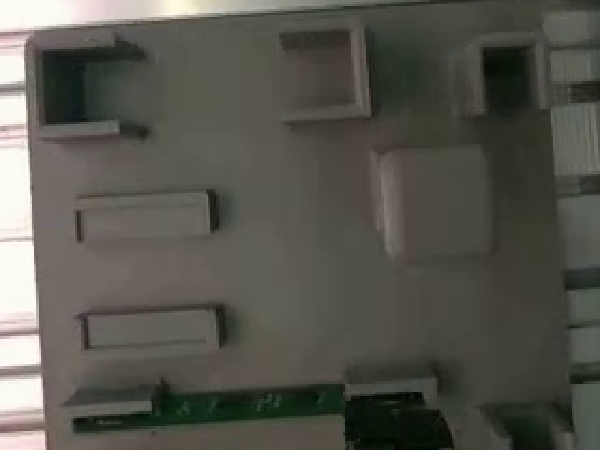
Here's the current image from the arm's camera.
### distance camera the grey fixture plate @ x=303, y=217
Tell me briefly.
351 mm or so.

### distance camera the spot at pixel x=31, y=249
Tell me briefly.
363 mm or so.

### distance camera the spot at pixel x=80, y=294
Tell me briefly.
356 mm or so.

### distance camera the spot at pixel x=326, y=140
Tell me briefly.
348 mm or so.

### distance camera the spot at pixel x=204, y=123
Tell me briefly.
349 mm or so.

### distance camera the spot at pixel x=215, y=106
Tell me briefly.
349 mm or so.

